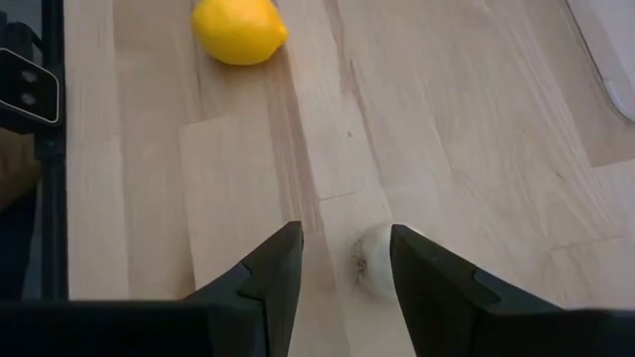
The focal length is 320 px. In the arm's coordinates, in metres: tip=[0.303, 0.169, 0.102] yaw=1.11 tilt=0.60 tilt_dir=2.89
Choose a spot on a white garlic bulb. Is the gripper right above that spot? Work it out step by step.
White garlic bulb: at (378, 267)
Where the gripper would land: (358, 245)
Error right in the image ≈ 0.014 m
Error up in the image ≈ -0.014 m
Image right, in the arm's axes = (cos(yaw), sin(yaw)) = (cos(1.11), sin(1.11)) = (0.445, 0.896)
Image up, in the arm's axes = (-sin(yaw), cos(yaw)) = (-0.896, 0.445)
Move = error right × image right + error up × image up = 0.014 × (0.445, 0.896) + (-0.014) × (-0.896, 0.445) = (0.019, 0.006) m
Target = tip + move = (0.303, 0.169) + (0.019, 0.006) = (0.322, 0.175) m
Length of the move = √(0.019² + 0.006²) = 0.01992 m
Lined up (within 0.02 m)? 0.01992 < 0.02, so yes
